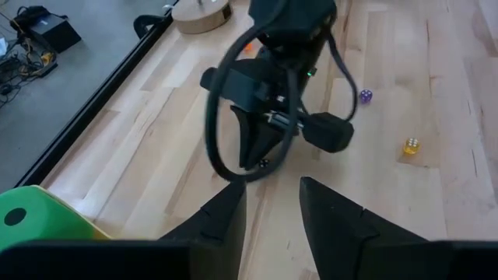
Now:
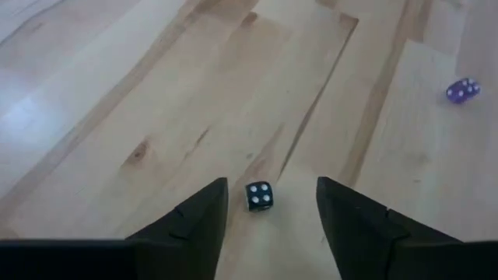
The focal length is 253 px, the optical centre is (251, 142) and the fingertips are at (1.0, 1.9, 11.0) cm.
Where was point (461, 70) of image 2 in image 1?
[366, 83]
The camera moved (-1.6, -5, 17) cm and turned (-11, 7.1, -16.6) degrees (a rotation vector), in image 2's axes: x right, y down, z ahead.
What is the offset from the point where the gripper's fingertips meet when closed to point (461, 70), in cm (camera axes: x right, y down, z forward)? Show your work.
Same point in image 1: (366, 83)
Lens distortion: small
Corrected for the turn = (366, 83) rotated by (11, -7.1, 16.6) degrees = (354, 66)
Shift in x = 354 - 461 = -107 px
Pixels from centre = 354 - 251 = 103 px
Depth = (focal length × move right - pixels from centre × move ahead) / shift = (253 × (-1.6) - 103 × 17) / (-107) = (-404.8 - 1751) / (-107) = -2155.8 / (-107) = 20.1 cm
Right of the camera ≈ 17.0 cm
Down from the camera ≈ -5.8 cm
Offset = (right, down, depth) - fingertips = (17.0, -5.8, 20.1) - (1.0, 1.9, 11.0) = (16.0, -7.7, 9.1) cm
Between the fingers? no
